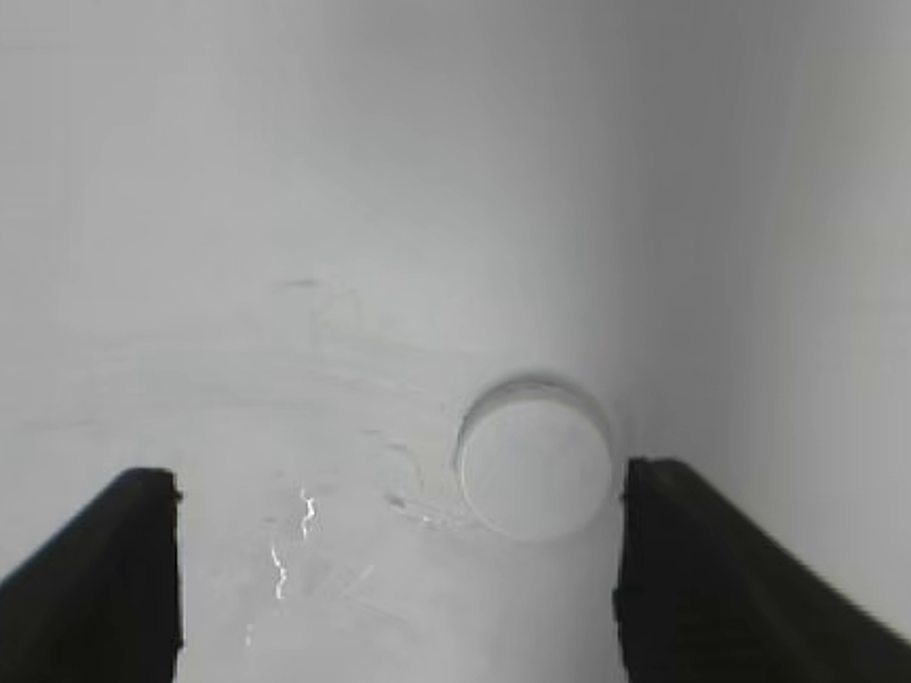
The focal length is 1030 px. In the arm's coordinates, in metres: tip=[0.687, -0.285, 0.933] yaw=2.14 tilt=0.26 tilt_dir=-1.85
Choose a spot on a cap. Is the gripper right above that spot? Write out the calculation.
Cap: at (536, 464)
Spot straight below the gripper: (487, 303)
Error right in the picture ≈ 0.012 m
Error up in the picture ≈ -0.040 m
Picture right, in the arm's axes = (cos(yaw), sin(yaw)) = (cos(2.14), sin(2.14)) = (-0.539, 0.842)
Picture up, in the arm's axes = (-sin(yaw), cos(yaw)) = (-0.842, -0.539)
Move = error right * picture right + error up * picture up = 0.012 * (-0.539, 0.842) + (-0.040) * (-0.842, -0.539) = (0.027, 0.032) m
Goal = tip + move = (0.687, -0.285) + (0.027, 0.032) = (0.714, -0.253) m
Distance to move = sqrt(0.027^2 + 0.032^2) = 0.042 m
Lined up (within 0.02 m)? 0.042 >= 0.02, so no
